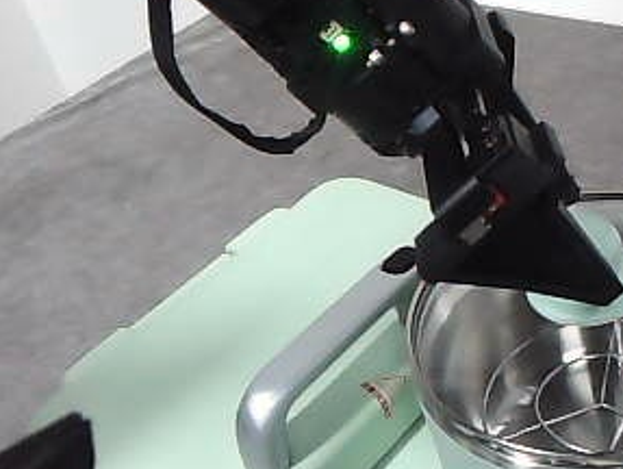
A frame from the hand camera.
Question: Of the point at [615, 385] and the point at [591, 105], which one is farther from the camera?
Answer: point at [591, 105]

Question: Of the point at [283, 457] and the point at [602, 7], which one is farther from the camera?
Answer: point at [602, 7]

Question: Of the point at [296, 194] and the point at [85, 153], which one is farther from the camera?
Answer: point at [85, 153]

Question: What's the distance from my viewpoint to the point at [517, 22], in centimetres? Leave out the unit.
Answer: 93.7

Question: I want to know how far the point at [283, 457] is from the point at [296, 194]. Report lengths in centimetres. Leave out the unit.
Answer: 36.7

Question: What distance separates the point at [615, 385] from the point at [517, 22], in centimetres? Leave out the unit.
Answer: 58.8

